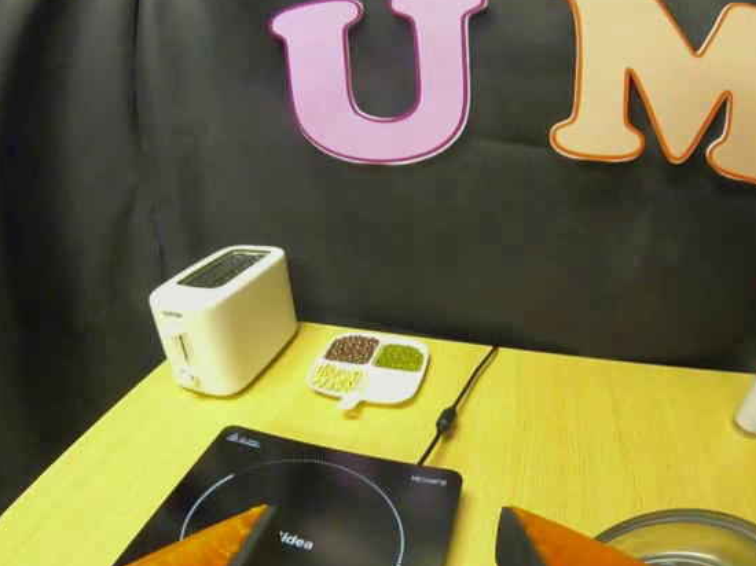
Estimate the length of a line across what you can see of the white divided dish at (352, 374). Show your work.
Physical size ≈ 15.2 cm
Opposite edges: (313, 365), (420, 380)
Size in the image = sqrt((420 - 313)^2 + (380 - 365)^2) = 108 px
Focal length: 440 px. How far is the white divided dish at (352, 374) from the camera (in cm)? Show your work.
Distance = focal length * physical size / size in the image = 440 * 15.2 / 108 = 61.9 cm
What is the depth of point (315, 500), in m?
0.355
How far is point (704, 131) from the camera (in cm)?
38.6
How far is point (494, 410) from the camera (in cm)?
53.1
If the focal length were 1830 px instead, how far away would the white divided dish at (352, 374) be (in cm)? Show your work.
Distance = focal length * physical size / size in the image = 1830 * 15.2 / 108 = 257.6 cm
